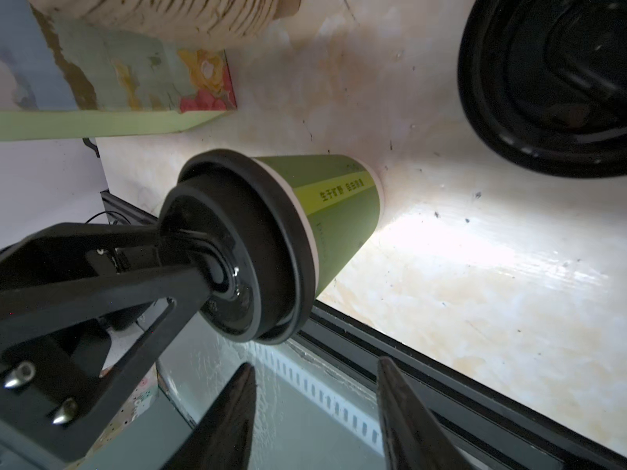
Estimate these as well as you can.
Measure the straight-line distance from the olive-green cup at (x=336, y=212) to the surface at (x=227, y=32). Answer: 12.0 centimetres.
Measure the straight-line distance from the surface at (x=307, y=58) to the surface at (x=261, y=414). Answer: 46.0 centimetres.
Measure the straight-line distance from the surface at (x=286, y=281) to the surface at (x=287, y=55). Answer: 18.0 centimetres.
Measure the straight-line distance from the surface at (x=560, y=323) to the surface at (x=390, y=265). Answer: 10.0 centimetres.
